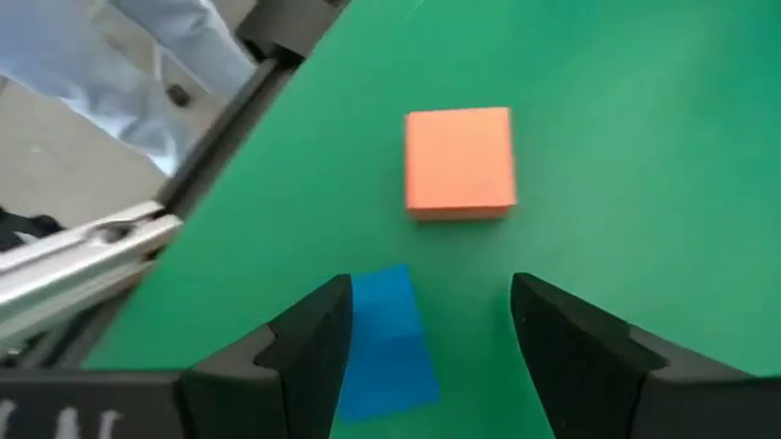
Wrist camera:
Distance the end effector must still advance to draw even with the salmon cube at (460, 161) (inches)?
Projected onto the approach axis, the distance from the fingertips to the salmon cube at (460, 161) comes to 0.9 inches.
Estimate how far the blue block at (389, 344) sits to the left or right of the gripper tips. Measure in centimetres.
The sideways correction needed to align the end effector with the blue block at (389, 344) is 1.1 centimetres to the left.
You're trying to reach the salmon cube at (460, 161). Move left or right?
In the photo, the salmon cube at (460, 161) is found to the right of the gripper.
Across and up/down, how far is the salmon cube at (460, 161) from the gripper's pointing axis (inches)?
In gripper coordinates, pointing the fingers straight at the salmon cube at (460, 161) calls for a shift of 0.4 inches to the right and 1.2 inches up.
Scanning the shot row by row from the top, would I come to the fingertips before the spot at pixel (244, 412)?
Yes.
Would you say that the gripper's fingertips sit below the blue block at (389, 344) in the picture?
No.
